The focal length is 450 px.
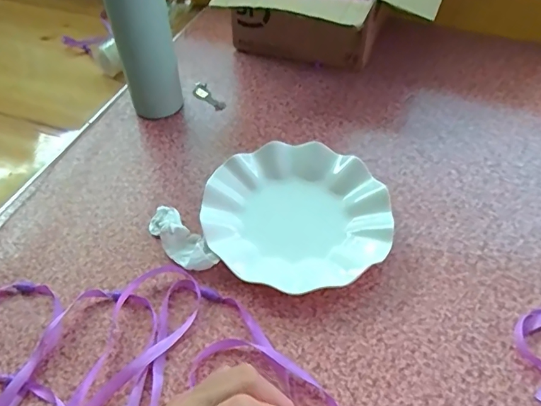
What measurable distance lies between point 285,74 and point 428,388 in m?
0.440

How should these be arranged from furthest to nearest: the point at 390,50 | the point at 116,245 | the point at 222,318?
the point at 390,50, the point at 116,245, the point at 222,318

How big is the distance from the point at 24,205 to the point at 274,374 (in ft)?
1.081

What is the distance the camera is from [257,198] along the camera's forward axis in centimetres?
47.8

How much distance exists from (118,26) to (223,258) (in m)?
0.270

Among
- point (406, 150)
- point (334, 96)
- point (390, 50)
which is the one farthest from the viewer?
point (390, 50)

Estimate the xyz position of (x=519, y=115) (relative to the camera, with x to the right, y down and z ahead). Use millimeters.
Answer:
(302, -106, 572)

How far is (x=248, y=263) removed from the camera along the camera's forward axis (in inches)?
16.39

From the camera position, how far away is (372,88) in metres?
0.609

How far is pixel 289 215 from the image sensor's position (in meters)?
0.469

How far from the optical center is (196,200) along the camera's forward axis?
0.485 meters

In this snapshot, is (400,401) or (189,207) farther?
(189,207)

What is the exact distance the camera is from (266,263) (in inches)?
16.58

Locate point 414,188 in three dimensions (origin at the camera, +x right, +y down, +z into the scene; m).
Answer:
(0.154, -0.015, 0.497)

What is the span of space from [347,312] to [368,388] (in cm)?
6.6

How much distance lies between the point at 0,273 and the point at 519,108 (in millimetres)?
624

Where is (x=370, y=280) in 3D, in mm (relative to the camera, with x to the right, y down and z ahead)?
(92, 72, 426)

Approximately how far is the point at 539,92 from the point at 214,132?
16.40 inches

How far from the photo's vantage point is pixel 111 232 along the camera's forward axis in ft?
1.500

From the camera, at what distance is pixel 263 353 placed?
37.5cm

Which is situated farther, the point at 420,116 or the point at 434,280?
the point at 420,116

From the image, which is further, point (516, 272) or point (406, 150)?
point (406, 150)

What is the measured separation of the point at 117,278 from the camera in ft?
1.388
